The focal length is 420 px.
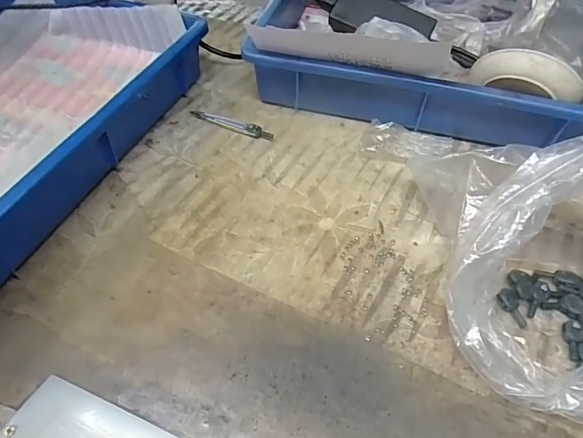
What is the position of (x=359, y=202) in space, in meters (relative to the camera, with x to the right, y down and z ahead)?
(0.072, -0.017, 0.450)

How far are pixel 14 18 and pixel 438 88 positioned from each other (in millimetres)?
519

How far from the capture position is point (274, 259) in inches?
15.90

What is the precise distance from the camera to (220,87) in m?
0.557

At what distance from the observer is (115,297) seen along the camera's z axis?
0.371 m

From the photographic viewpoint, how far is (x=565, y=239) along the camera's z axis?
42.3 centimetres

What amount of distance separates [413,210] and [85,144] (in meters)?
0.326

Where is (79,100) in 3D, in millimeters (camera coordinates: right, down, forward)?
(-254, -141, 508)

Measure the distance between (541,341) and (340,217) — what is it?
20.7cm

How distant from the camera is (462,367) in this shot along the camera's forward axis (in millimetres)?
343

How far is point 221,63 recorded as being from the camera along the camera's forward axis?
22.88 inches

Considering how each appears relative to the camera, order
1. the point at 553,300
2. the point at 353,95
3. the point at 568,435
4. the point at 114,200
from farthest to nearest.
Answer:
the point at 353,95 > the point at 114,200 > the point at 553,300 > the point at 568,435

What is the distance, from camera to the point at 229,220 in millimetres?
429

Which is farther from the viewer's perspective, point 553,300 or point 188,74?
point 188,74

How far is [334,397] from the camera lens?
32.7 cm

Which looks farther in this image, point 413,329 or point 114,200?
point 114,200

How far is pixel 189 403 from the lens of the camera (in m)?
0.318

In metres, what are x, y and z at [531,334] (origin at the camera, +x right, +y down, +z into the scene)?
(0.205, 0.099, 0.362)

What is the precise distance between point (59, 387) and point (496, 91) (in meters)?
0.482

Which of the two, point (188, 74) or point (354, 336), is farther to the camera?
point (188, 74)

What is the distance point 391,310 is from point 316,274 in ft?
0.242

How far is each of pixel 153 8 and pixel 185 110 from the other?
0.422 ft

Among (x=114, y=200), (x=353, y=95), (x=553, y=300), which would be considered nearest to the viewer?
(x=553, y=300)
